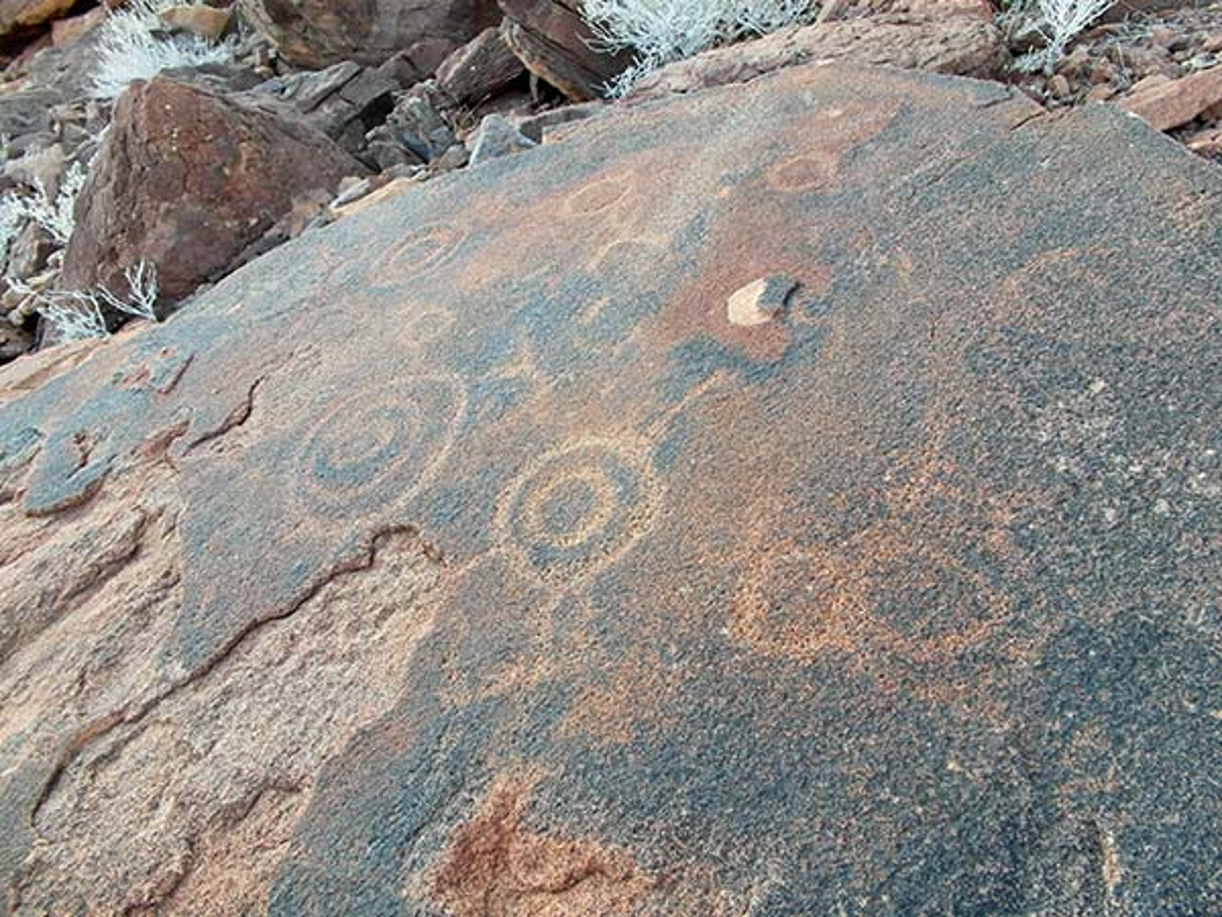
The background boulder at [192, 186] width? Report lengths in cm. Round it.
about 48 cm
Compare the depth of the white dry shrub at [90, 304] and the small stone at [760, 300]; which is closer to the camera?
the small stone
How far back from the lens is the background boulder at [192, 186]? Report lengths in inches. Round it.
about 92 in
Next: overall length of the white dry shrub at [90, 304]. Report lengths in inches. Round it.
about 8 in
